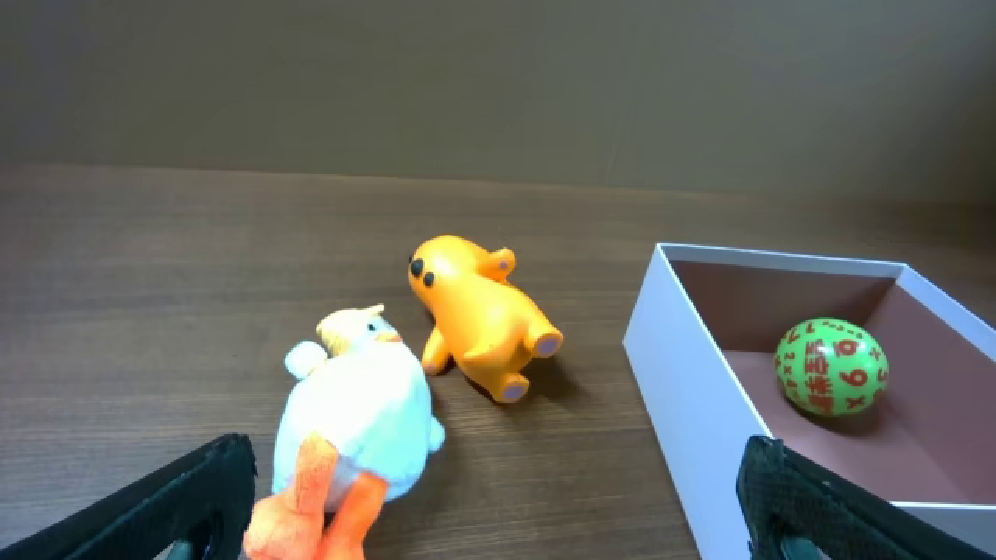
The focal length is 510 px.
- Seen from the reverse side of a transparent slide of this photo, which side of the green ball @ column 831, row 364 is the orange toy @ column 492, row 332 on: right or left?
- Right
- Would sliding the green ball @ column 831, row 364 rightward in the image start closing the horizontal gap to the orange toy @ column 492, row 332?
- No
